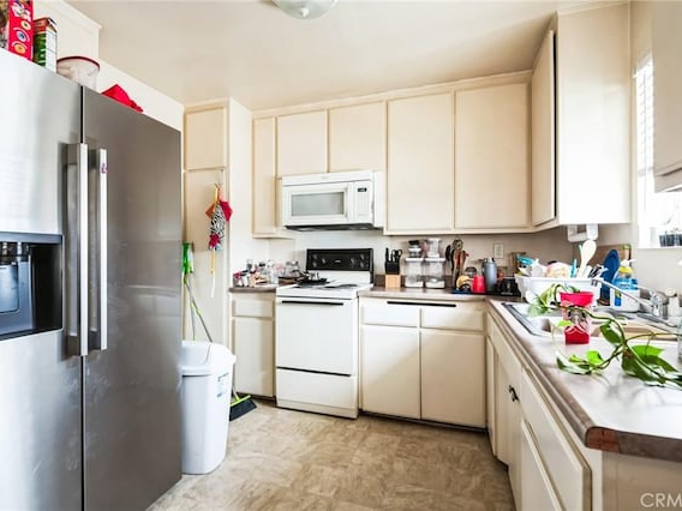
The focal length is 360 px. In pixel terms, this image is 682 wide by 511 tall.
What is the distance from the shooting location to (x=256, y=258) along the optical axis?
3171mm

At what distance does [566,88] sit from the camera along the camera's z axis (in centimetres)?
190

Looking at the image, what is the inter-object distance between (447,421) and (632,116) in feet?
6.47

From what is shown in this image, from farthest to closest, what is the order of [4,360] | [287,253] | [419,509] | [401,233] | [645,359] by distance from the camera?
[287,253], [401,233], [419,509], [4,360], [645,359]

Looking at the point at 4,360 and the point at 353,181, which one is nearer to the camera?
the point at 4,360

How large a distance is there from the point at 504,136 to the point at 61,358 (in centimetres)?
271

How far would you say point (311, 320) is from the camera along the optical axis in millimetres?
2542

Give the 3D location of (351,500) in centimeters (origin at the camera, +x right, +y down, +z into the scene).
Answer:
(4, 113, 168)

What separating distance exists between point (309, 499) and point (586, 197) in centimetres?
202

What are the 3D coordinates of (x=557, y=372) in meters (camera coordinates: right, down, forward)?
(0.49, 0.27, 0.84)

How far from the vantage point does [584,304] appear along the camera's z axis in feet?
4.22

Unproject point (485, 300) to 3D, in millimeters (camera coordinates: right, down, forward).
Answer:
(889, 277, 2263)

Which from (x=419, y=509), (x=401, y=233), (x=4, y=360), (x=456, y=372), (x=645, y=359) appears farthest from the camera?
(x=401, y=233)

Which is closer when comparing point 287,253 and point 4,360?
point 4,360

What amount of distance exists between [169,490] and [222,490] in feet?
0.81

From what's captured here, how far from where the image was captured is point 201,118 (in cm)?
293

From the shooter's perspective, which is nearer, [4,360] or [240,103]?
[4,360]

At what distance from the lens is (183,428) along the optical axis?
1814 millimetres

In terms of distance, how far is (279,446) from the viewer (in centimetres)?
212

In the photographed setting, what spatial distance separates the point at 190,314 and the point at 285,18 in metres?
2.21

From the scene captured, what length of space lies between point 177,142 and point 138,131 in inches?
9.6

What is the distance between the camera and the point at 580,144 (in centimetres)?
189

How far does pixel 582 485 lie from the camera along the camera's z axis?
25.3 inches
